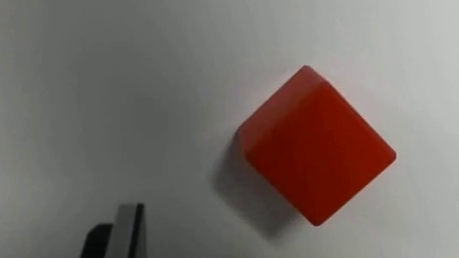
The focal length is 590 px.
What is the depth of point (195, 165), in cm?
31.3
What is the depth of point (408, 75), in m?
0.299
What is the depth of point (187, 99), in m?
0.304
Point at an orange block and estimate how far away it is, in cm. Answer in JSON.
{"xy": [316, 149], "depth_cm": 26.0}
